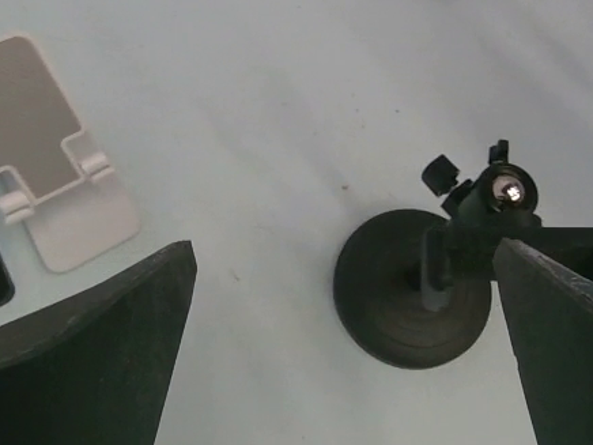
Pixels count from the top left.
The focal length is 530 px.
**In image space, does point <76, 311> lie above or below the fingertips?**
Point <76, 311> appears below the fingertips in the image.

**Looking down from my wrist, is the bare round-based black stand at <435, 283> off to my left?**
Nope.

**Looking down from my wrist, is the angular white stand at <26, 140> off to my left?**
Yep.

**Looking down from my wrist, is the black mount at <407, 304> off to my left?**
Nope.

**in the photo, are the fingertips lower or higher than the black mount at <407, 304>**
In the photo, the fingertips appear higher than the black mount at <407, 304>.

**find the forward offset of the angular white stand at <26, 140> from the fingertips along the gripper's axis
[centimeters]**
I'd say 13.2 centimeters.

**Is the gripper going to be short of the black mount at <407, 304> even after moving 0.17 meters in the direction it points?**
Nope.

